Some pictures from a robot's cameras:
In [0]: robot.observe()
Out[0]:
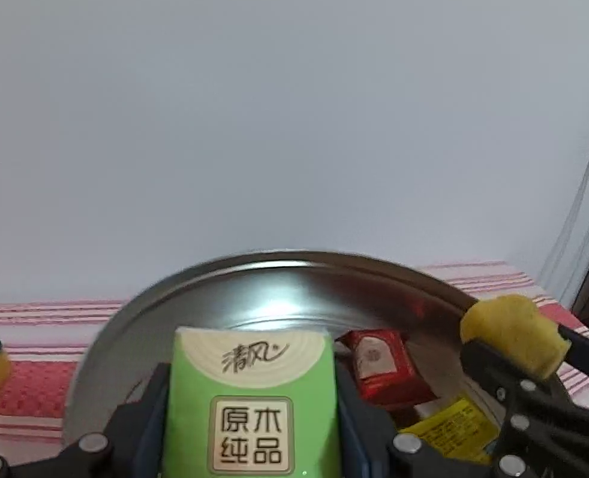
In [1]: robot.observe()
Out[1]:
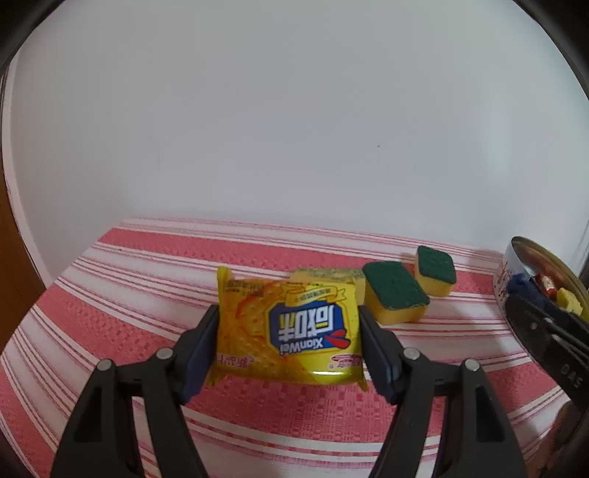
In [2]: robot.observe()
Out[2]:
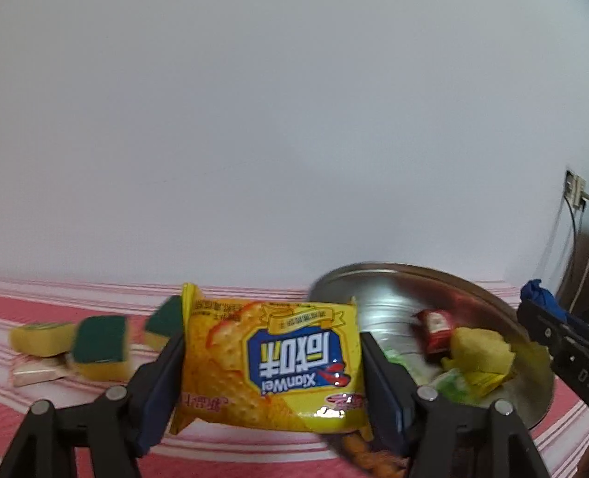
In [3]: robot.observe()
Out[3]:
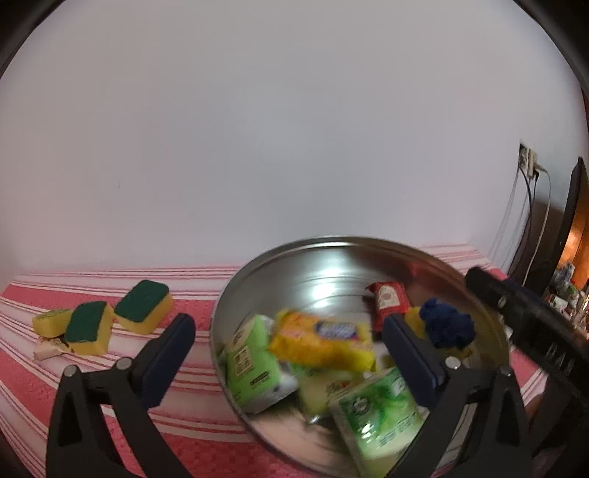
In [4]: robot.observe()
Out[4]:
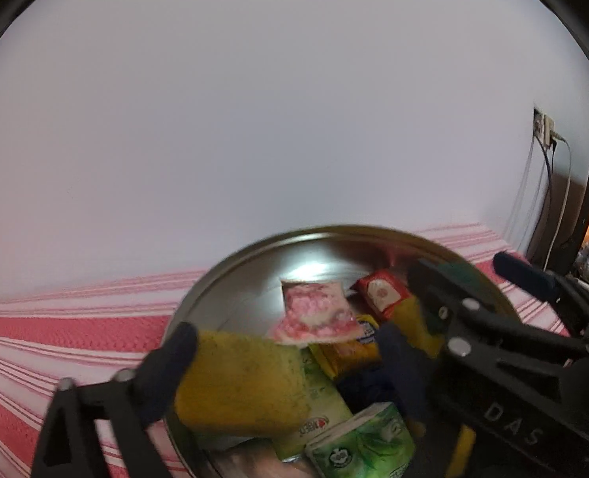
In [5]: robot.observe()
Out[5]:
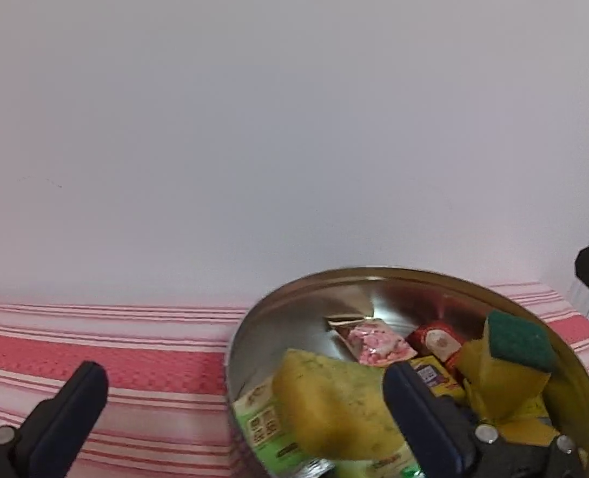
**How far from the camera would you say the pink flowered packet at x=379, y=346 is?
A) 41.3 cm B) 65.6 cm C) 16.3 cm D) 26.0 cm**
D)

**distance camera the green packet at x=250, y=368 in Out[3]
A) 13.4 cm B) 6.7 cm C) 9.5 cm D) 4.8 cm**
A)

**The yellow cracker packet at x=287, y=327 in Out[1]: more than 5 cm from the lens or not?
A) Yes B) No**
A)

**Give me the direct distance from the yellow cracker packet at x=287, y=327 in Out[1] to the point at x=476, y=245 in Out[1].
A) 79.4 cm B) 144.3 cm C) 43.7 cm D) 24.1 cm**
C)

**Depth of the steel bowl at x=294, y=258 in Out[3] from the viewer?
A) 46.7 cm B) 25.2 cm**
B)

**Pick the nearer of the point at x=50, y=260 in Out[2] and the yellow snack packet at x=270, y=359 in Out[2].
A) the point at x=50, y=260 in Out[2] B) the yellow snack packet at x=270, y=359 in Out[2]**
B)

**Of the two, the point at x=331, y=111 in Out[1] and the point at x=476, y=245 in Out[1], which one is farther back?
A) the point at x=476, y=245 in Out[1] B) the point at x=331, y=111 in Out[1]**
A)

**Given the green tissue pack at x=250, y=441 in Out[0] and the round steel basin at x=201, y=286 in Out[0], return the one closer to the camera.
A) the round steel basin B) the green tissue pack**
B)

